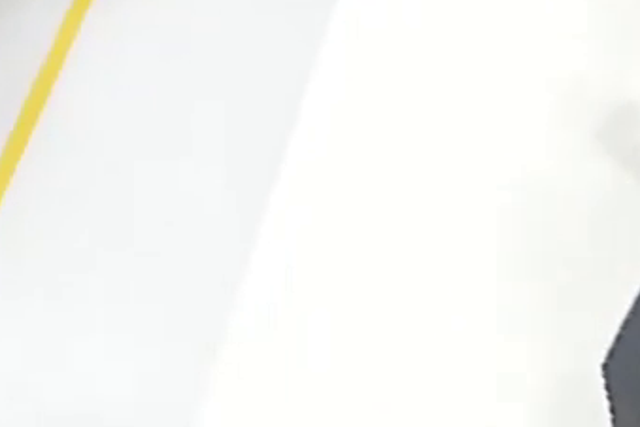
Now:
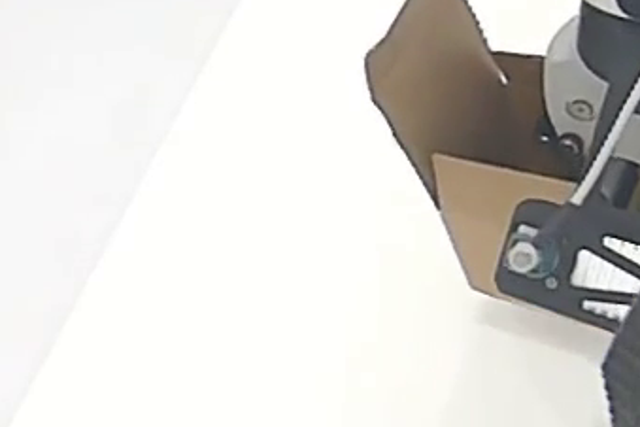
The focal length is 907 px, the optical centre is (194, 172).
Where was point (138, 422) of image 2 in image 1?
out of view
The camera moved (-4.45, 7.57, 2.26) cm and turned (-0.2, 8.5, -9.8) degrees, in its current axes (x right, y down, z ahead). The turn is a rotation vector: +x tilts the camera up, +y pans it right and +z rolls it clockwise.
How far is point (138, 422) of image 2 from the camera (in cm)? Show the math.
Match in image 1: out of view, so can't triangulate
Estimated depth: about 57.0 cm
